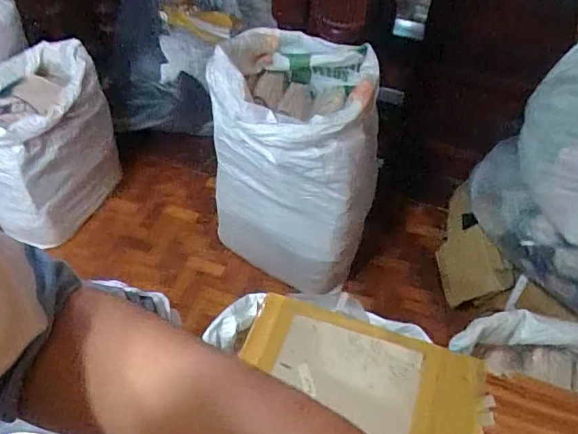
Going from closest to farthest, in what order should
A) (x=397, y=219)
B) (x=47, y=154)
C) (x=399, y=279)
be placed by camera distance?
(x=47, y=154), (x=399, y=279), (x=397, y=219)

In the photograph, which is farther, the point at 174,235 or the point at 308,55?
the point at 174,235

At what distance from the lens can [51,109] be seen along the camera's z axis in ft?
4.210

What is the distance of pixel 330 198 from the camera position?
1213 millimetres

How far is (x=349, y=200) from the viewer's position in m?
1.206

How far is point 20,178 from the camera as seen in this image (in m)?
1.375

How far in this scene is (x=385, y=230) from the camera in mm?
1788

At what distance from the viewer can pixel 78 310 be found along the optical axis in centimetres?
32.4

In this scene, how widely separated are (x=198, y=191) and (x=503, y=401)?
1.397 m

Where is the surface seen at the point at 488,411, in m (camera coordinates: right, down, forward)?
(0.211, 0.206, 0.526)

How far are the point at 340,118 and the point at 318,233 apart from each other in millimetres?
373

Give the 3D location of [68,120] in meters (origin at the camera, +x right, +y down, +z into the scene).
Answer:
(-0.615, -0.268, 1.363)

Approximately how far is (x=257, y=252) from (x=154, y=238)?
38.5 centimetres

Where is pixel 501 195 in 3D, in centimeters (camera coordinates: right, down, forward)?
(54.5, -5.6, 127.5)

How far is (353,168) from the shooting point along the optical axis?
1.148 meters

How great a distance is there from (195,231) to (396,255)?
2.277 feet

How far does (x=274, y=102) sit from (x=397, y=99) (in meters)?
0.760

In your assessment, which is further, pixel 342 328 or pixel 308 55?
pixel 308 55

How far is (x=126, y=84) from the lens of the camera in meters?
1.698

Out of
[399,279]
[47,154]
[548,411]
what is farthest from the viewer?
[399,279]

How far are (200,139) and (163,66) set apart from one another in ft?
0.981

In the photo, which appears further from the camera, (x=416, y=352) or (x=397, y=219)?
(x=397, y=219)

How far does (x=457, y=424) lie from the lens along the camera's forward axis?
0.511 m
